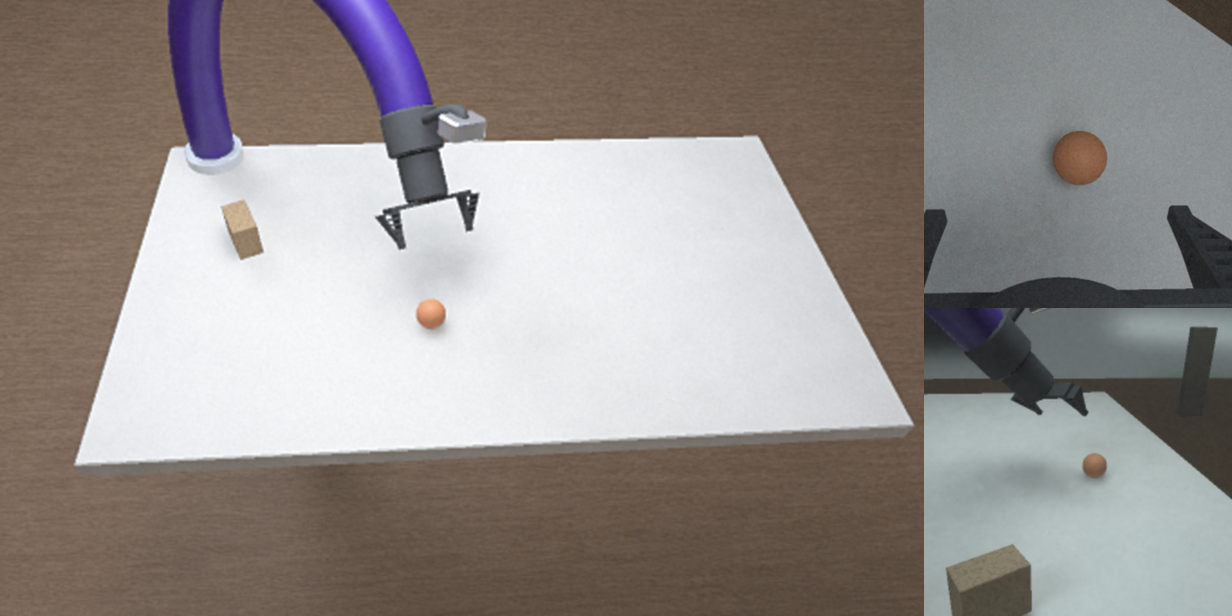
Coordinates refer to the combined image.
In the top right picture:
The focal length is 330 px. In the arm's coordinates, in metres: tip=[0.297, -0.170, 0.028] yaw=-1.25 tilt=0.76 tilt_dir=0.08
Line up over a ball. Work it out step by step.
Ball: at (1080, 157)
Where the gripper would land if it went straight down: (1026, 214)
Error right in the picture ≈ 0.031 m
Error up in the picture ≈ 0.037 m
Picture right, in the arm's axes = (cos(yaw), sin(yaw)) = (cos(-1.25), sin(-1.25)) = (0.315, -0.949)
Picture up, in the arm's axes = (-sin(yaw), cos(yaw)) = (0.949, 0.315)
Move = error right * picture right + error up * picture up = 0.031 * (0.315, -0.949) + 0.037 * (0.949, 0.315) = (0.045, -0.018) m
New position = tip + move = (0.297, -0.170) + (0.045, -0.018) = (0.342, -0.188) m
Length of the move = sqrt(0.045^2 + (-0.018)^2) = 0.048 m
Lined up already (within 0.02 m)? 0.048 >= 0.02, so no
